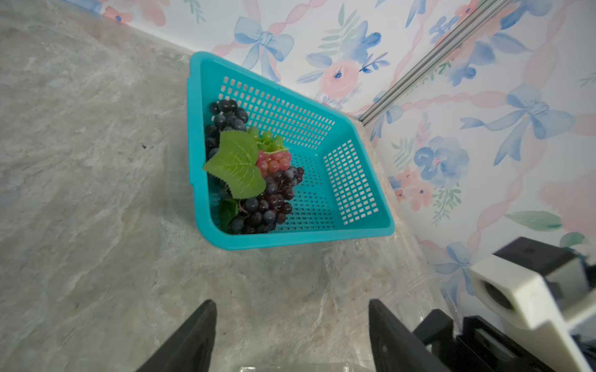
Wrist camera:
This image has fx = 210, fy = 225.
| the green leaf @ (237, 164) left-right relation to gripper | Left. |
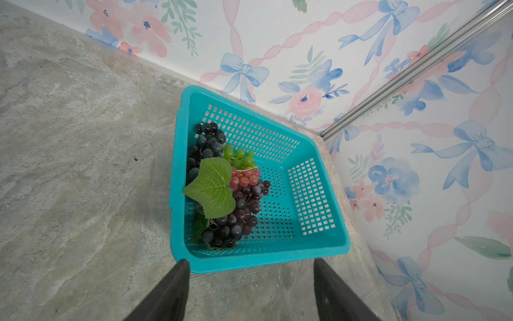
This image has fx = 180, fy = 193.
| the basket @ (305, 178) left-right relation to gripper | Right. |
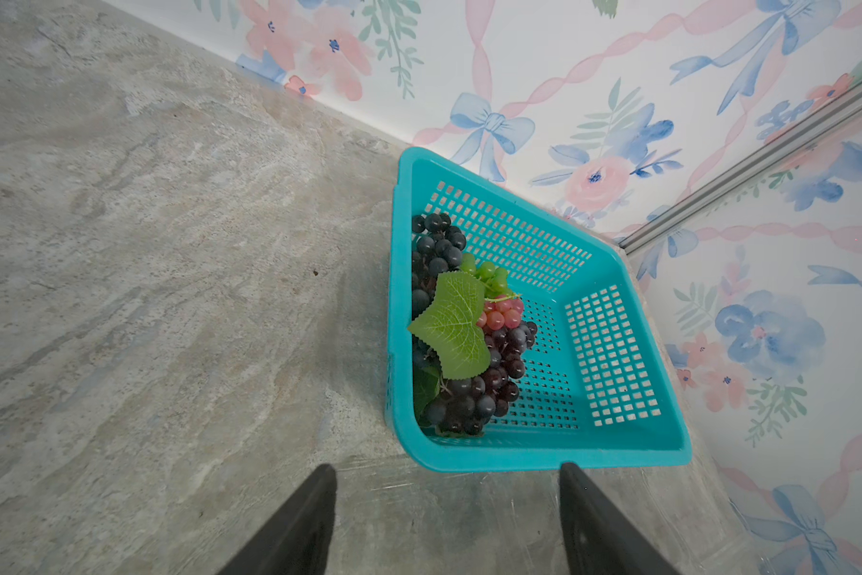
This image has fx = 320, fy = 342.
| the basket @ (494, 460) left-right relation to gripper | Right. |
